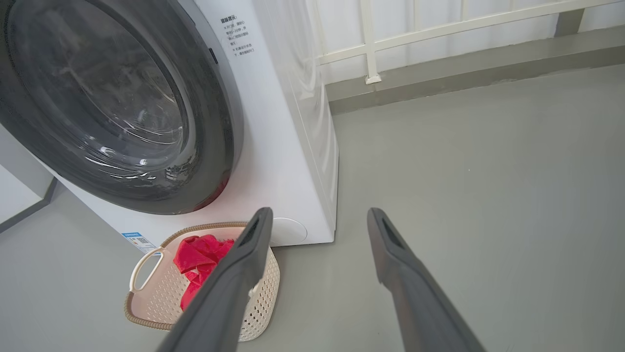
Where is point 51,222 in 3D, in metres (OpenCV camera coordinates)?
(-1.324, 0.143, 1.174)

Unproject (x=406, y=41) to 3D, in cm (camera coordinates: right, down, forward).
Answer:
(42.8, -69.6, 109.0)

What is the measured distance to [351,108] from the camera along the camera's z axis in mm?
1161

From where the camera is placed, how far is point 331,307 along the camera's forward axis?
1.653 feet

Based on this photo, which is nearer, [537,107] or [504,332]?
[504,332]

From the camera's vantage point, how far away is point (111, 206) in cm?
58.8

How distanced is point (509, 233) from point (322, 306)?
43.6cm

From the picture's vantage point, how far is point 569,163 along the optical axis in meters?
0.606

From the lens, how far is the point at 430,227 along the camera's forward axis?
1.925 feet

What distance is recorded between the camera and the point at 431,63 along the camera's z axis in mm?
1174

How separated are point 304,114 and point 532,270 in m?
0.532

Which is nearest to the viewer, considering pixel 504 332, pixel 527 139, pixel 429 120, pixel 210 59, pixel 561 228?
pixel 210 59

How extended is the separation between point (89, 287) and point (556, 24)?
2130 millimetres

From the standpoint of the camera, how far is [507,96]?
922 mm

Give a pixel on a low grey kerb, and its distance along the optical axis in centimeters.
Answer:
[463, 73], 101.1 centimeters

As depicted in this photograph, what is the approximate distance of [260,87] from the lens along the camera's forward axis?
1.166 ft

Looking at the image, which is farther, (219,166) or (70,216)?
(70,216)

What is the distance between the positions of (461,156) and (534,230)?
30.5 cm
